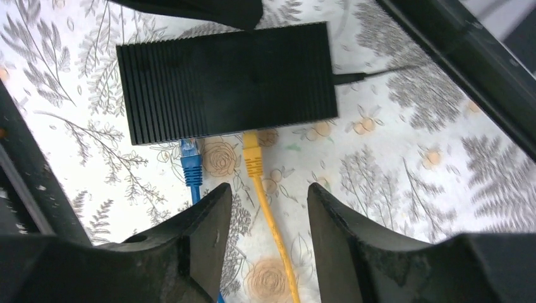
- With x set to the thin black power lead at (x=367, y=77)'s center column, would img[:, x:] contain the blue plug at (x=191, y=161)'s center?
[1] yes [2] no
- 2
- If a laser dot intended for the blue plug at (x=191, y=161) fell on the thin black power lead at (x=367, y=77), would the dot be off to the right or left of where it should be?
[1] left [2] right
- 2
